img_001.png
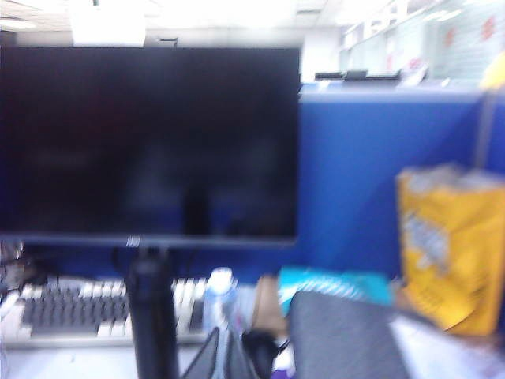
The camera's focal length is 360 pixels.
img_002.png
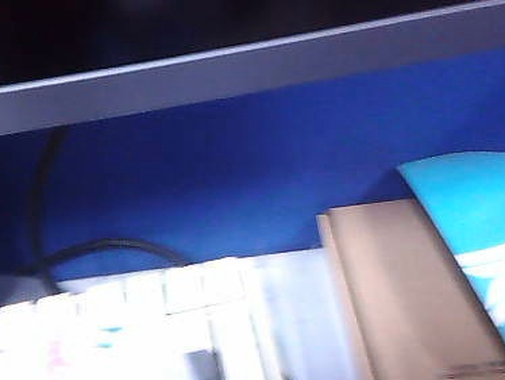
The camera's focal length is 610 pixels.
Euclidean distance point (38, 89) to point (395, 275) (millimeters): 221
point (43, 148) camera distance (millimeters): 350
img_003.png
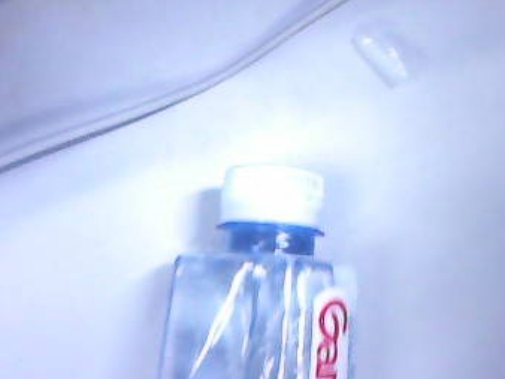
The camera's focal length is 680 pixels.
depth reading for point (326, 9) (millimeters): 247
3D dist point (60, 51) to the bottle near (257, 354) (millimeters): 117
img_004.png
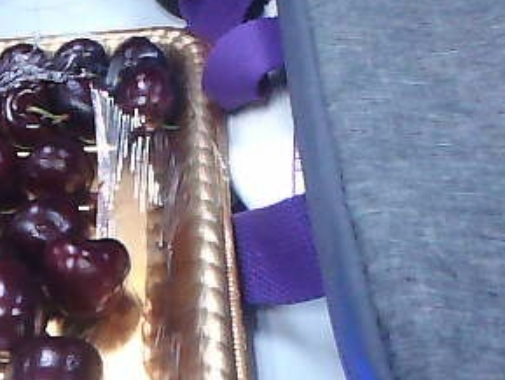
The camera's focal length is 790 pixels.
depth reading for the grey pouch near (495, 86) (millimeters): 254
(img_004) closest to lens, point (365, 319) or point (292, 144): point (365, 319)
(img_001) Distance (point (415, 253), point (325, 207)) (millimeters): 196
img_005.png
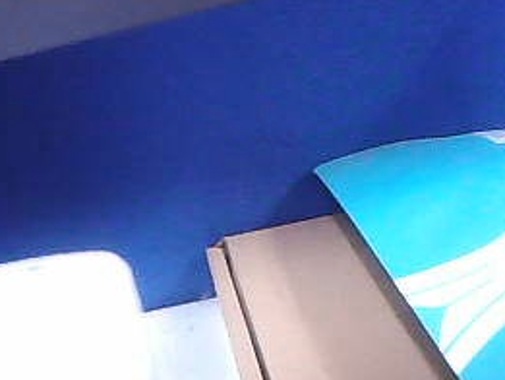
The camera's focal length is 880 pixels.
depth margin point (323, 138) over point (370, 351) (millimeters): 59
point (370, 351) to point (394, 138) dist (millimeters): 104
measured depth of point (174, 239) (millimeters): 384
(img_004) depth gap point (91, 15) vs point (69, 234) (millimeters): 173
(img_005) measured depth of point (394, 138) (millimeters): 381
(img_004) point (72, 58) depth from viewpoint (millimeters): 330
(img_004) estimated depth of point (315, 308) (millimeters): 280
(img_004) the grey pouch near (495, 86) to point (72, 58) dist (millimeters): 171
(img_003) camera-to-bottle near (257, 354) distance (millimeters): 182
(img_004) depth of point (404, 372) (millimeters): 177
